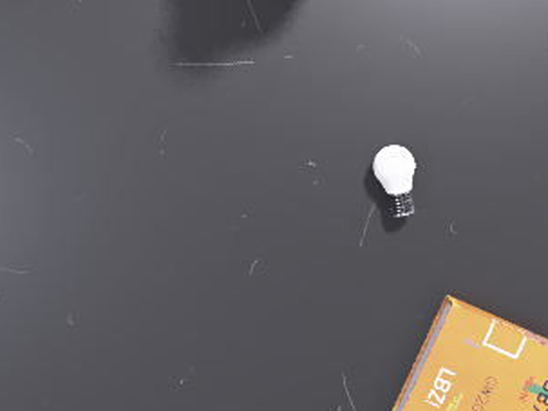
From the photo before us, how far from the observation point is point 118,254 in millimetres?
394

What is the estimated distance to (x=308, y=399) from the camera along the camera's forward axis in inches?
15.69

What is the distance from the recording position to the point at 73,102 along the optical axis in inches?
15.15

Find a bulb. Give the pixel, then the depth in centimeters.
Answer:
(396, 178), 36.3 centimeters

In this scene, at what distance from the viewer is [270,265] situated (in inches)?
15.38

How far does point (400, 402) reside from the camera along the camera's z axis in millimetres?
395

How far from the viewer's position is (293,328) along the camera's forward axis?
15.52 inches
